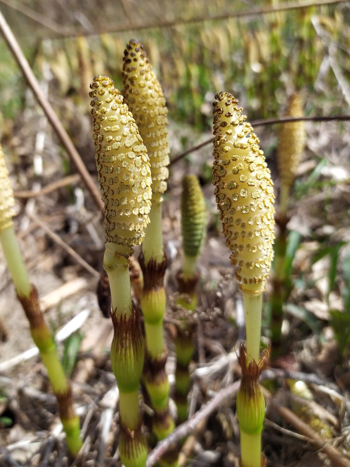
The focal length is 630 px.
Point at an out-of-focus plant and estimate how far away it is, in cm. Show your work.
Location: (287, 177)
Endpoints: (274, 355), (295, 93)
Apparent size = sqrt((295 - 274)^2 + (355 - 93)^2) = 263 px
Real size ≈ 12.5 cm
Distance = focal length * real size / apparent size = 630 * 12.5 / 263 = 29.9 cm
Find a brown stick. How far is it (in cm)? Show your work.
Location: (49, 186)
Endpoints: (16, 197), (79, 176)
Apparent size = sqrt((79 - 16)^2 + (197 - 176)^2) = 66 px
Real size ≈ 4.0 cm
Distance = focal length * real size / apparent size = 630 * 4.0 / 66 = 38.2 cm
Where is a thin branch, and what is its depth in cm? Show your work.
Location: (64, 245)
Endpoints: (28, 213), (99, 276)
Apparent size = sqrt((99 - 28)^2 + (276 - 213)^2) = 95 px
Real size ≈ 5.0 cm
Distance = focal length * real size / apparent size = 630 * 5.0 / 95 = 33.2 cm
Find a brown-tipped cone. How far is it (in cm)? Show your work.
Location: (242, 194)
Endpoints: (226, 92), (259, 292)
Apparent size = sqrt((259 - 226)^2 + (292 - 92)^2) = 203 px
Real size ≈ 6.1 cm
Distance = focal length * real size / apparent size = 630 * 6.1 / 203 = 18.9 cm
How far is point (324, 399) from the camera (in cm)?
28.3
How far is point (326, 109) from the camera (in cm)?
50.5
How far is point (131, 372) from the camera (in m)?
0.21
